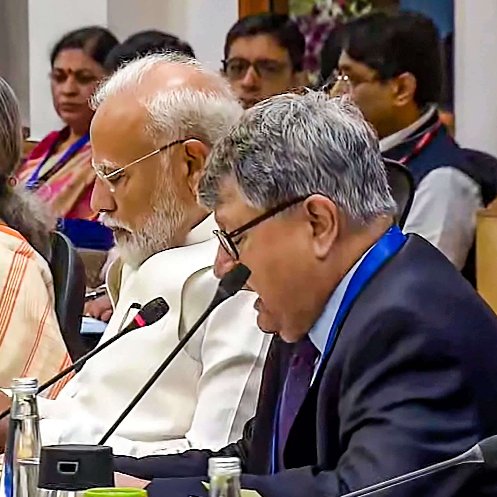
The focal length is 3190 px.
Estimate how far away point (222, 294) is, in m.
3.879
